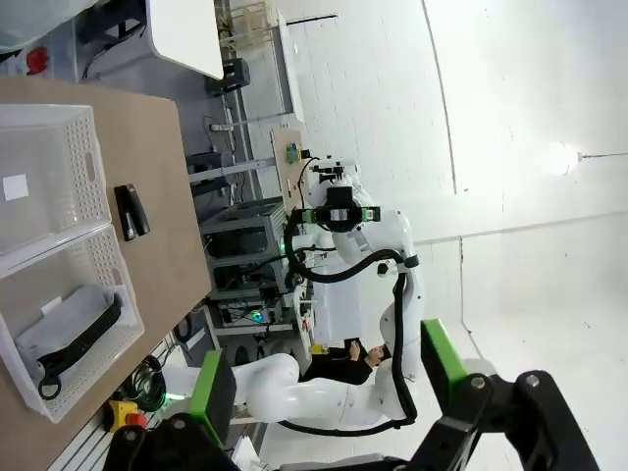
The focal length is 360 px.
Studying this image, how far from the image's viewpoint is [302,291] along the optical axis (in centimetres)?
273.7

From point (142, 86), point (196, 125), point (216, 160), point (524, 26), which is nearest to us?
point (142, 86)

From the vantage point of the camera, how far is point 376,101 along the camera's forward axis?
3.967 m

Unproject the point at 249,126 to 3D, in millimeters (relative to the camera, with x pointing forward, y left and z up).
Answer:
(4356, 831, 1472)

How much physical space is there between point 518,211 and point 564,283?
4.380ft

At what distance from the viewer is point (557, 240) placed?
13.096ft

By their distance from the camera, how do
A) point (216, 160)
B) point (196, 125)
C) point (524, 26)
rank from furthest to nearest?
point (524, 26), point (196, 125), point (216, 160)

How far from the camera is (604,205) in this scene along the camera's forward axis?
3.731 m

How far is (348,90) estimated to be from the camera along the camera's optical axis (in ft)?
13.055

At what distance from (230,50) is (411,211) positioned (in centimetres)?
299.8

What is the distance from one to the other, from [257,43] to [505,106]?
3.184 m

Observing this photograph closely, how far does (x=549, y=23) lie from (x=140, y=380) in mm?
5355

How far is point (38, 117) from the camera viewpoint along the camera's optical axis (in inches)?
16.28

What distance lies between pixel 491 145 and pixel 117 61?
156.26 inches

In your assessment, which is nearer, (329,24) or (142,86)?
(142,86)

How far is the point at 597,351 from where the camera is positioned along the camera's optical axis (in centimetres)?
304.7

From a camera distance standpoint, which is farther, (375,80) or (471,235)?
(471,235)

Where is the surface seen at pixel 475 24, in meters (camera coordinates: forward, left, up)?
(3.492, -1.976, 2.668)

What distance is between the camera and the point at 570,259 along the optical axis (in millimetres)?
4015

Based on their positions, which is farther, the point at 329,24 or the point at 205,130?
the point at 329,24

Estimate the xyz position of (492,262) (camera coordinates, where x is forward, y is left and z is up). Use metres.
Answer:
(4.231, -2.300, -0.277)

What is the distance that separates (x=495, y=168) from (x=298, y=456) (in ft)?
12.633

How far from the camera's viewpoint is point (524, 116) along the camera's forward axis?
145.13 inches
